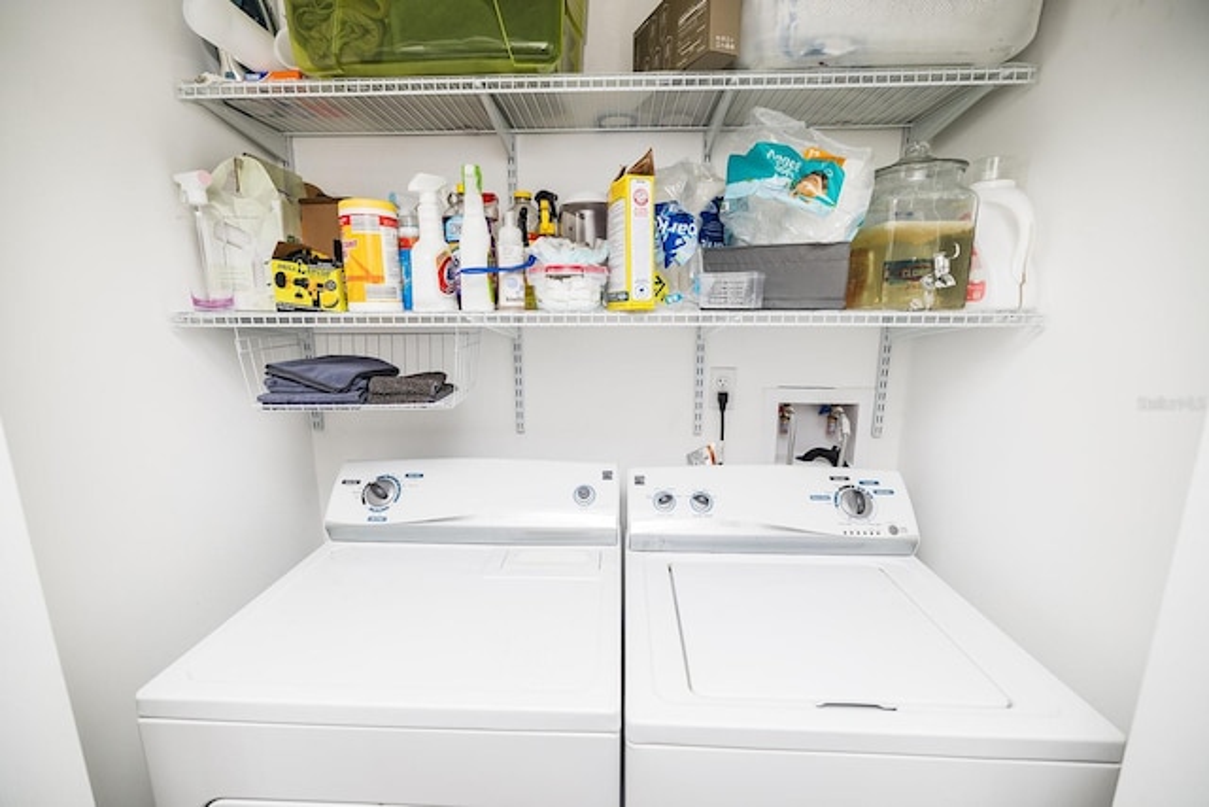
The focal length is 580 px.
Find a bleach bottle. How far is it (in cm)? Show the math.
Position in the image: (1000, 240)
Opposite edges: (998, 157), (1002, 309)
Size in the image = sqrt((1002 - 998)^2 + (309 - 157)^2) = 152 px
Physical size: about 27.0 cm
Distance from the camera = focal length * physical size / size in the image = 580 * 27.0 / 152 = 103.0 cm
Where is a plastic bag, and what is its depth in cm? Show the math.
Position in the image: (794, 184)
Opposite edges: (726, 174), (871, 195)
Size in the image = sqrt((871 - 726)^2 + (195 - 174)^2) = 147 px
Physical size: about 27.2 cm
Distance from the camera = focal length * physical size / size in the image = 580 * 27.2 / 147 = 107.3 cm
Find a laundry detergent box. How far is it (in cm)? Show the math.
Position in the image: (631, 239)
Opposite edges: (630, 310), (635, 163)
Size in the image = sqrt((635 - 630)^2 + (310 - 163)^2) = 147 px
Physical size: about 26.9 cm
Distance from the camera = focal length * physical size / size in the image = 580 * 26.9 / 147 = 106.1 cm
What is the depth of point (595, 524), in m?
1.239
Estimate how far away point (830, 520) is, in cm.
121.7
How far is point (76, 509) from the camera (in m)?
0.914
